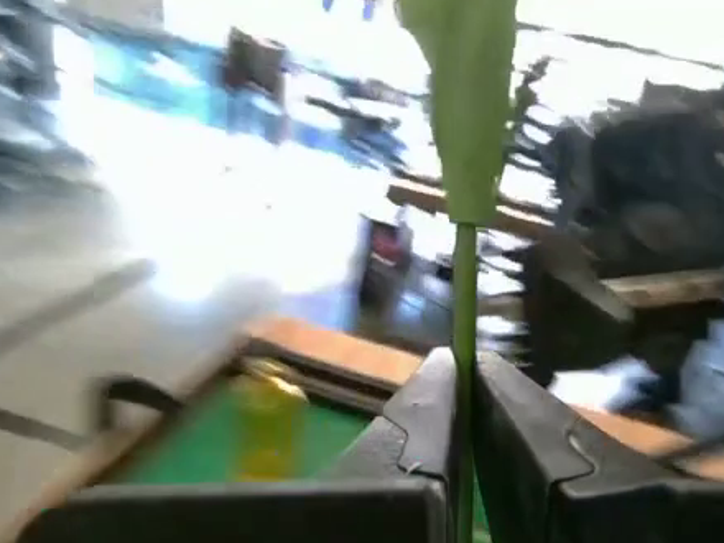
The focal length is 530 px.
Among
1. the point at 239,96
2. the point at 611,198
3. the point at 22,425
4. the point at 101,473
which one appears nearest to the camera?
the point at 611,198

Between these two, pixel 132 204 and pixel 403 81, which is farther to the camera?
pixel 403 81

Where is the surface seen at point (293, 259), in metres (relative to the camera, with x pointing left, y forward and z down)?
(0.400, 3.271, -0.073)

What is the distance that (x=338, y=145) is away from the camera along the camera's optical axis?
164.62 inches

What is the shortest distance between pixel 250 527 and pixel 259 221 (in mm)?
3789

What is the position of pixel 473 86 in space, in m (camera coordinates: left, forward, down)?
(-0.020, 0.096, -0.034)

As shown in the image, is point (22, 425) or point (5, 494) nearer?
point (5, 494)

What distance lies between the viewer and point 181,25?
4191 millimetres

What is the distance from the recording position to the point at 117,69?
4.390 meters

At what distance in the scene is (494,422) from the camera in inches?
3.07

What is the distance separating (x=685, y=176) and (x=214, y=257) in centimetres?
303.3

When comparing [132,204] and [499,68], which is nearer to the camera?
[499,68]

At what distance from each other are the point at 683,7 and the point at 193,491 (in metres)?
4.444

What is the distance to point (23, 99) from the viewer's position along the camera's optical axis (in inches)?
151.13

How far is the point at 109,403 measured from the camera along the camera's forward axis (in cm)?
62.2

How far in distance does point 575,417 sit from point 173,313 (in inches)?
102.00

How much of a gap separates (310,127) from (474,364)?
426.2 centimetres

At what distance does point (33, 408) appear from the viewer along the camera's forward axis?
1.821 meters

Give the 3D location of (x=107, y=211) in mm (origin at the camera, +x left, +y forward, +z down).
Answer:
(1547, 3435, -366)

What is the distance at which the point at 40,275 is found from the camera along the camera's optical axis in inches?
103.15

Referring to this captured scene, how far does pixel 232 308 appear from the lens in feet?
8.591

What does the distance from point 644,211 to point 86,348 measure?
2.285 metres

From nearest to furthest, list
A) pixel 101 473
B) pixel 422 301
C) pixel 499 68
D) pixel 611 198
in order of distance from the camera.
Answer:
pixel 499 68 → pixel 611 198 → pixel 101 473 → pixel 422 301
